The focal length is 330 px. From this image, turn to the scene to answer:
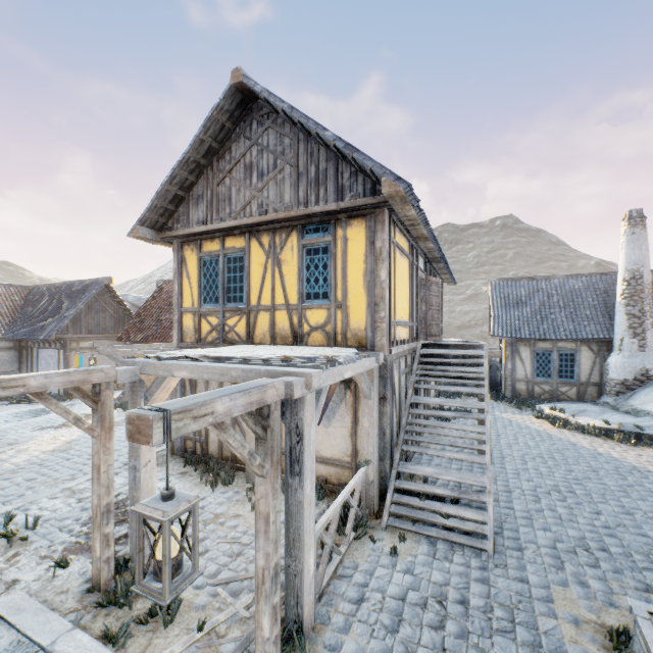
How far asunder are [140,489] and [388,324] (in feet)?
16.6

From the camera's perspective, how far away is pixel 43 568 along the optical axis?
4.78 metres

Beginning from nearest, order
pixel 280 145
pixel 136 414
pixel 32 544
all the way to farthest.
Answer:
1. pixel 136 414
2. pixel 32 544
3. pixel 280 145

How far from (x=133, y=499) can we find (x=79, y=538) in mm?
1701

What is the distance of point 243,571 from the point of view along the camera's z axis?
15.5 feet

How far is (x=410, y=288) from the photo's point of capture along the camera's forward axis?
8.74m

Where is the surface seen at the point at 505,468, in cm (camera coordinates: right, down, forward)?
(446, 355, 814)

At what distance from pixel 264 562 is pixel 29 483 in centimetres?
750

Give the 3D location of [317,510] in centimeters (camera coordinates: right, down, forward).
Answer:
(-17, 355, 629)

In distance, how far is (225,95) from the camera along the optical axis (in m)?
7.03

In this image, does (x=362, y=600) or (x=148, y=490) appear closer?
(x=362, y=600)

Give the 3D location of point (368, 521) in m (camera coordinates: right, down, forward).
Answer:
(0.77, 3.55, 5.93)

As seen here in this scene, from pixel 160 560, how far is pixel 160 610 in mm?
3051

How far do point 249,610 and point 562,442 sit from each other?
10.1 m

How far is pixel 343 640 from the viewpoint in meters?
3.69

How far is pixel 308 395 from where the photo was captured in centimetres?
376

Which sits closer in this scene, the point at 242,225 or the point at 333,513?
the point at 333,513

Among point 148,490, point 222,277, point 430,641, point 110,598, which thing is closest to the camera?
point 430,641

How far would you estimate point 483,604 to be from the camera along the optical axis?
13.7ft

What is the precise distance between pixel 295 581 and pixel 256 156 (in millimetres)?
7851

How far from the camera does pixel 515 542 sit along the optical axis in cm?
537

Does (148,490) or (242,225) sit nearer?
(148,490)

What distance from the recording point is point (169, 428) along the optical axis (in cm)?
210
